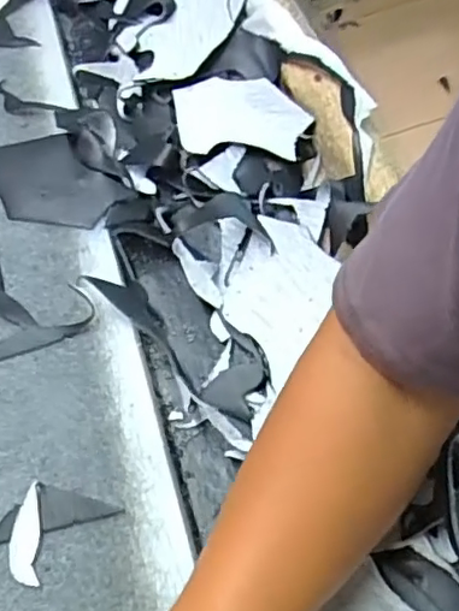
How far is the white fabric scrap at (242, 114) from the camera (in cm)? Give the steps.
Edges: (175, 111), (313, 121)
True size ≈ 12.3 cm
Apparent size = sqrt((313 - 175)^2 + (121 - 111)^2) = 138 px
Focal length ≈ 690 px
Depth = focal length * true size / apparent size = 690 * 12.3 / 138 = 61.5 cm
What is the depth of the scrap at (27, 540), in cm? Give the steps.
Edges: (32, 482), (29, 587)
True size ≈ 6.7 cm
Apparent size = sqrt((32 - 29)^2 + (587 - 482)^2) = 105 px
Depth = focal length * true size / apparent size = 690 * 6.7 / 105 = 44.0 cm
